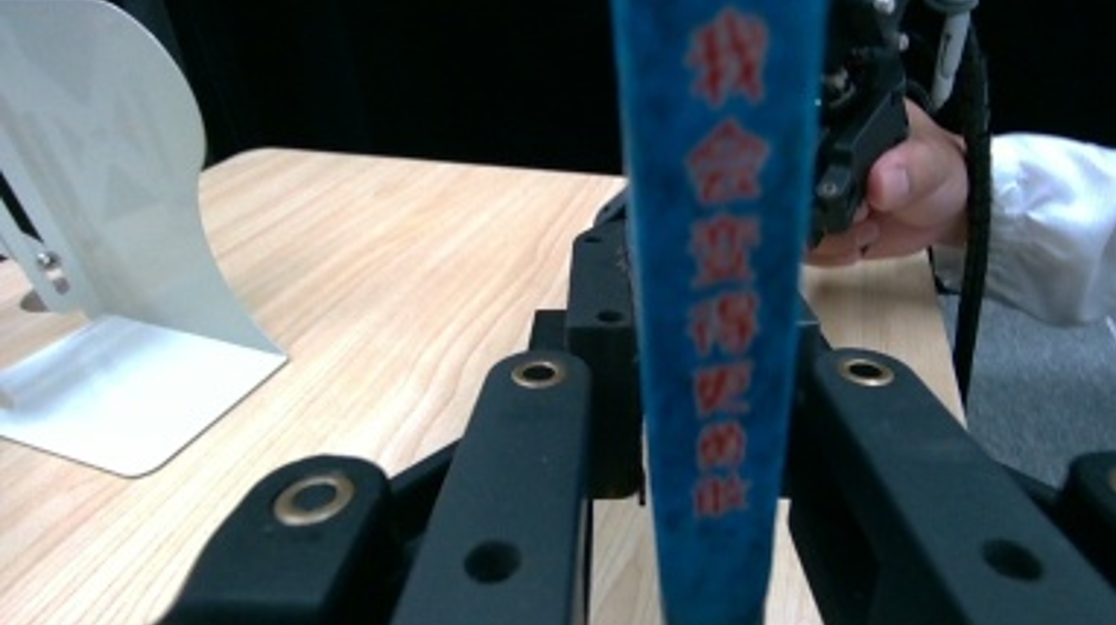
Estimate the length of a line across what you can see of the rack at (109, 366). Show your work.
Physical span ≈ 18.4 cm
Edges: (143, 27), (143, 474)
Apparent span = 474 − 27 = 447 px
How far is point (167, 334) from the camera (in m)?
0.35
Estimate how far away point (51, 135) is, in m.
0.30
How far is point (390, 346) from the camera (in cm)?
33.5
